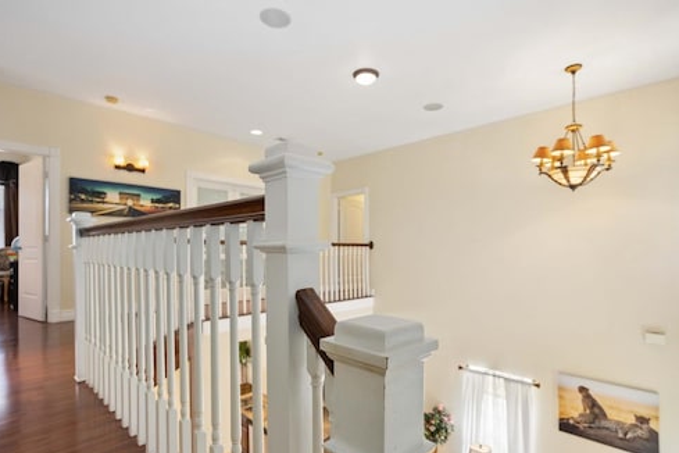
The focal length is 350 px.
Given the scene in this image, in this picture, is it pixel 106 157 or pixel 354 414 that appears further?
pixel 106 157

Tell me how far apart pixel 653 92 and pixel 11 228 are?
9.61 m

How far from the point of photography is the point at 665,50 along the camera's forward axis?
10.1 ft

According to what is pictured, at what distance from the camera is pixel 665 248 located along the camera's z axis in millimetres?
3443

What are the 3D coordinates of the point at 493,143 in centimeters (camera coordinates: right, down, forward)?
(212, -111, 479)

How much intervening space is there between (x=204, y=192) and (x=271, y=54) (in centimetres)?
290

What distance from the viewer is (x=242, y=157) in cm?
589

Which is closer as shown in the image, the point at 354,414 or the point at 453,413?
the point at 354,414

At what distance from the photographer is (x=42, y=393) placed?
6.73 feet

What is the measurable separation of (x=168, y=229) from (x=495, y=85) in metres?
3.67

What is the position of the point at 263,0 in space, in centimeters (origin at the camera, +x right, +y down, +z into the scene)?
(-53, -157, 258)

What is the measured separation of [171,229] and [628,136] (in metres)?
4.59

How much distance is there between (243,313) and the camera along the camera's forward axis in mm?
3643

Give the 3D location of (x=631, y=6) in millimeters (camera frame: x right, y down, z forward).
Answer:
(2053, -1532, 2508)

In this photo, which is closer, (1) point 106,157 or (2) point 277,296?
(2) point 277,296

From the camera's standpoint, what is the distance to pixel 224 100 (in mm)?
4285

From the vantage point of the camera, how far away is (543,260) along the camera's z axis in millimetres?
4222

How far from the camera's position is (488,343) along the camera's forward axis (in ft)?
15.1

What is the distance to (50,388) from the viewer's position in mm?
2135

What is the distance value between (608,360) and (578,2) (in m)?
3.51

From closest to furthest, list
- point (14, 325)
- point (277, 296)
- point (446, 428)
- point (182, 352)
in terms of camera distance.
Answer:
point (277, 296)
point (182, 352)
point (14, 325)
point (446, 428)

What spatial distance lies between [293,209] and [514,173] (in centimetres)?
456

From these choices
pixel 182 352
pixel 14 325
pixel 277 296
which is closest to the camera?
pixel 277 296
